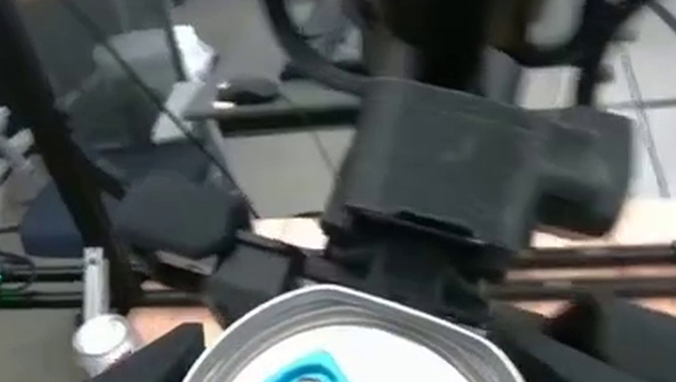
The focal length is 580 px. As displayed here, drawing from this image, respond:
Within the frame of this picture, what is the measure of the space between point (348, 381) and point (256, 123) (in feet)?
3.556

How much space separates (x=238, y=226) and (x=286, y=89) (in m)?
0.991

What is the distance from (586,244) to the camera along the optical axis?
742 mm

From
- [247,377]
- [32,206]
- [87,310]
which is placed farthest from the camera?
[32,206]

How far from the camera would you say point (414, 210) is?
0.582 feet

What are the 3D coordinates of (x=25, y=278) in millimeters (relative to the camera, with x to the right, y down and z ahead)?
(-468, 129, 817)

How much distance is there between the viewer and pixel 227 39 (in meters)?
3.124

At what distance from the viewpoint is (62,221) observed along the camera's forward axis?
1.430m

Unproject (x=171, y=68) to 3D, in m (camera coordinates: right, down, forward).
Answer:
(-0.484, -0.351, 1.662)

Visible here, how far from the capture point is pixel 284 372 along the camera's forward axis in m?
0.080

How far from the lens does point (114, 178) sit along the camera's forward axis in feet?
2.099

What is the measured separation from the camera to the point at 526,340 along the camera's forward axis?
95 millimetres

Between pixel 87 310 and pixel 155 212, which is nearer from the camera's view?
pixel 155 212

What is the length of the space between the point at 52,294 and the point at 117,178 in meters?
0.265

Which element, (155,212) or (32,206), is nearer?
(155,212)

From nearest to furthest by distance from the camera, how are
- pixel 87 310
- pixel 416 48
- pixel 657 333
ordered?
pixel 657 333 → pixel 416 48 → pixel 87 310

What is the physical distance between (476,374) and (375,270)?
104 millimetres

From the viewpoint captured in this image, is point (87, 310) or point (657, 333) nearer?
point (657, 333)

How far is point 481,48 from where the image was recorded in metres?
0.197

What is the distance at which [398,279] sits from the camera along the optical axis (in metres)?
0.186

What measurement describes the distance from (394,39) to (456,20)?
2.5 cm

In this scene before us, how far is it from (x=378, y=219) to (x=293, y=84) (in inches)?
39.79

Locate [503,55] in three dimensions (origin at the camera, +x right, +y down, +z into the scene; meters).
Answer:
(0.055, -0.045, 0.202)
